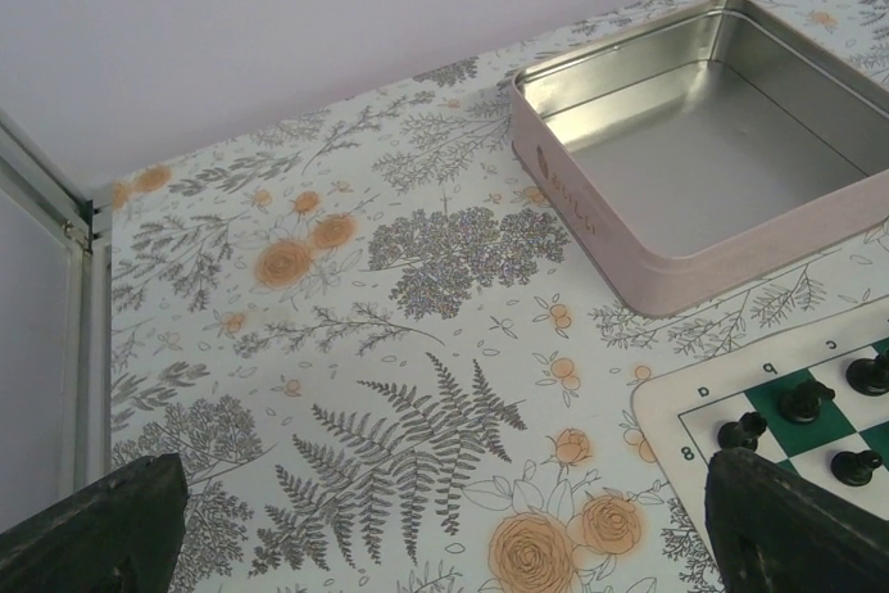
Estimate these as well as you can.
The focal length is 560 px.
camera range to the empty metal tin:
399 mm
the empty metal tin width, estimated:
195 mm
